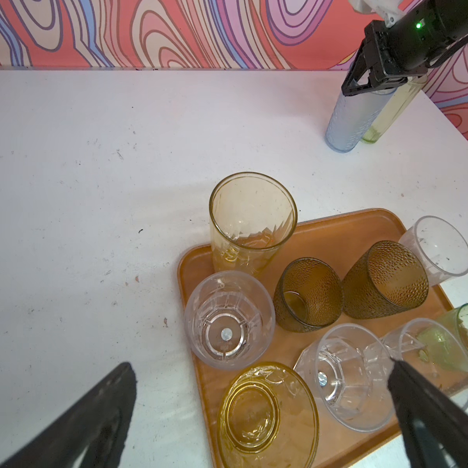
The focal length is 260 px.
**Question:** does the tool need to go right to center on the tray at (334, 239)
**Answer:** yep

**Question:** Is the tray beyond where the jaws end up after a 100 millimetres advance along their pointing direction?
**Answer:** yep

